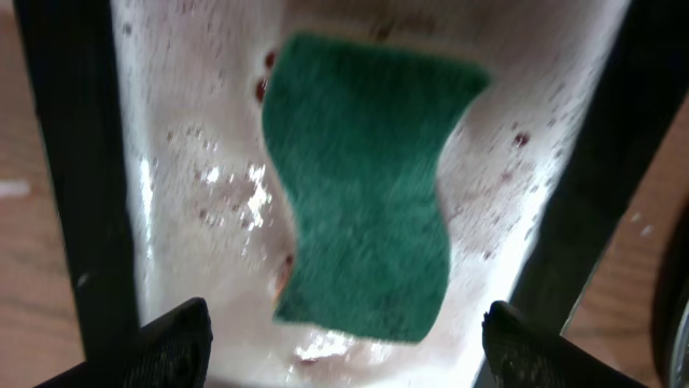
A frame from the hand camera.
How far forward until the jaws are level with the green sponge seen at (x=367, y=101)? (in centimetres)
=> I'd say 5.0cm.
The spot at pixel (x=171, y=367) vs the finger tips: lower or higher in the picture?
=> In the picture, the spot at pixel (x=171, y=367) appears lower than the finger tips.
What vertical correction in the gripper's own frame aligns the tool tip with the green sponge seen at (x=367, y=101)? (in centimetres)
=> It's 4.8cm up in the gripper's frame.
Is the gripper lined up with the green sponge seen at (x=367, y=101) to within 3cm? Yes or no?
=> No
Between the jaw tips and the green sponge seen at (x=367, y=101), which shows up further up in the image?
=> The green sponge seen at (x=367, y=101) is further up in the image.
